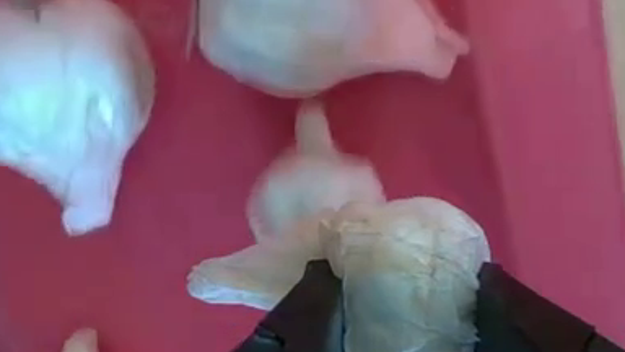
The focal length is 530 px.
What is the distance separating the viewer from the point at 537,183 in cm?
15.1

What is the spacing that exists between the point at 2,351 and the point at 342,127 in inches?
5.52

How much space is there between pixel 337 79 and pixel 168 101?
56 mm

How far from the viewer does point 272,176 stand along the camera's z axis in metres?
0.14

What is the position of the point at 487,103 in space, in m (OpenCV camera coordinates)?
(0.050, -0.021, 0.148)

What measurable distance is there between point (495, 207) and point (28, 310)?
15.6 cm

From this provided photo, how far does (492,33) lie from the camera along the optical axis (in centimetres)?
14.4

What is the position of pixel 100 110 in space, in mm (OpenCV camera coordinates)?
(-47, -15, 125)

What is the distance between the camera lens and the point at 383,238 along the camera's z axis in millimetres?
91

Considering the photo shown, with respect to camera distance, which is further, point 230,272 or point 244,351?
point 230,272

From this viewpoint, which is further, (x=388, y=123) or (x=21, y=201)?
(x=21, y=201)

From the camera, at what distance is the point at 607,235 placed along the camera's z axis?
152 millimetres

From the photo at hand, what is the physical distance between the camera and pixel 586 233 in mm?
152

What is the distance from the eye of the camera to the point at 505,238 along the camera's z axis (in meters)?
0.16

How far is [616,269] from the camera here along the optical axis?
0.15 metres

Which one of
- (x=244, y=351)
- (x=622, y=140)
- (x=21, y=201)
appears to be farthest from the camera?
(x=21, y=201)

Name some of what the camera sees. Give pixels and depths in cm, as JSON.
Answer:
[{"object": "whitish garlic bulb", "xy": [414, 258], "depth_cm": 8.9}]

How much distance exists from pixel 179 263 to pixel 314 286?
9.2 cm
